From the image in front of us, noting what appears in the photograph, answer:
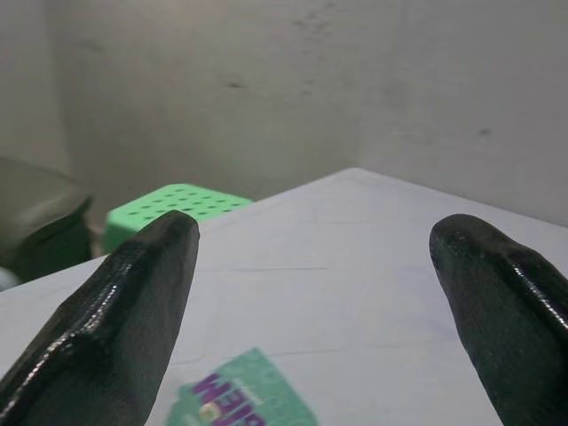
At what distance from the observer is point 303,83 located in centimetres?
80.2

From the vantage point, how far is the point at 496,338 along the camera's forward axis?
0.239ft

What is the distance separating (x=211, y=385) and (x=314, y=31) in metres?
0.748

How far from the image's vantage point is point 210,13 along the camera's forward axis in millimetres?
864

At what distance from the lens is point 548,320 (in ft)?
0.199

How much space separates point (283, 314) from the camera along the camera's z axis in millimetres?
298

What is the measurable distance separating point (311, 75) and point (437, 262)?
0.759 metres

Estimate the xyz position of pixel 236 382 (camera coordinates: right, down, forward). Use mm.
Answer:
(-31, 113, 229)

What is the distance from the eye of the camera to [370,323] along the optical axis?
0.985 ft

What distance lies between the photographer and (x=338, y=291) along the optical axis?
0.338 metres

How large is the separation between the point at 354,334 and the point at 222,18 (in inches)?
32.05

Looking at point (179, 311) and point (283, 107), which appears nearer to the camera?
point (179, 311)

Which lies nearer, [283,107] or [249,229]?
[249,229]

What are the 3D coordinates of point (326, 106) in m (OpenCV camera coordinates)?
(0.093, -0.224, 0.798)

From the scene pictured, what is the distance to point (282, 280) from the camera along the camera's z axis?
1.123ft

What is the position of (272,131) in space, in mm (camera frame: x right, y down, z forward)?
(-29, -179, 856)

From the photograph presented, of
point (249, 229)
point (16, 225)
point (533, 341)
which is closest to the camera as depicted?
point (533, 341)

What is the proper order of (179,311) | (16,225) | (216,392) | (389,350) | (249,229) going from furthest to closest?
(16,225), (249,229), (389,350), (216,392), (179,311)

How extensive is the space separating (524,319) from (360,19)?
0.821 m

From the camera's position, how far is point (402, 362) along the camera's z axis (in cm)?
26.2

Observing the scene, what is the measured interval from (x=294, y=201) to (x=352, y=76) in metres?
0.387

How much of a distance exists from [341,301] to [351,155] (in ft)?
1.748
